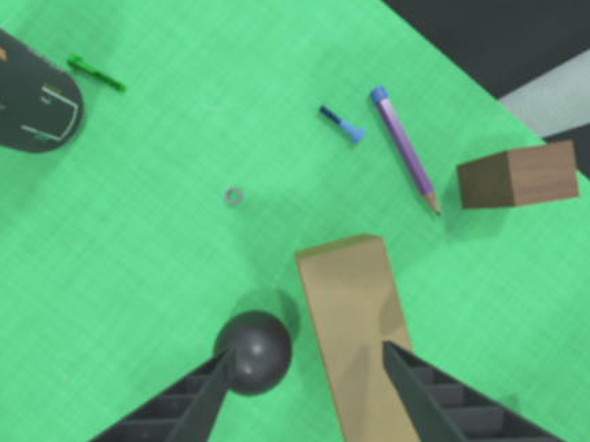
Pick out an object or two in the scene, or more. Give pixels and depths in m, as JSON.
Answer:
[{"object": "block", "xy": [353, 341], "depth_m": 0.149}, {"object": "nut", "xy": [227, 195], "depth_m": 0.182}, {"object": "pencil", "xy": [404, 147], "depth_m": 0.181}, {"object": "bolt", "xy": [343, 125], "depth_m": 0.182}, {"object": "ball", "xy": [257, 352], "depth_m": 0.148}]

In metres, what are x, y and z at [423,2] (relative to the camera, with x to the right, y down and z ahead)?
(0.254, -0.432, 0.594)

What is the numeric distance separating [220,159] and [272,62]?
6.7 centimetres

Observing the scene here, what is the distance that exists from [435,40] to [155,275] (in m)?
0.74

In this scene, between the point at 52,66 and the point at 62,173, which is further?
the point at 62,173

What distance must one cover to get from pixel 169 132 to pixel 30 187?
0.09 meters

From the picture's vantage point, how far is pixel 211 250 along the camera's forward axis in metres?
0.19

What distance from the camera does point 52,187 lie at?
7.26 inches

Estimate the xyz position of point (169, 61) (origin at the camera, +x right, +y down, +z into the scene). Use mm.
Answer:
(-75, -96, 185)

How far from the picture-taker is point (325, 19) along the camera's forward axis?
187 mm

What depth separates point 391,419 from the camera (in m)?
0.15

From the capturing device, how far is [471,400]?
87 millimetres

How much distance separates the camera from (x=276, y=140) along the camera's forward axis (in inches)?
7.38

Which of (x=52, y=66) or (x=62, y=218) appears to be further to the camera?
(x=62, y=218)

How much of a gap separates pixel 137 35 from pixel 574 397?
0.35m

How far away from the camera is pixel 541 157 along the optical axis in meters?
0.15

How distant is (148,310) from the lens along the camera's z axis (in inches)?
7.35
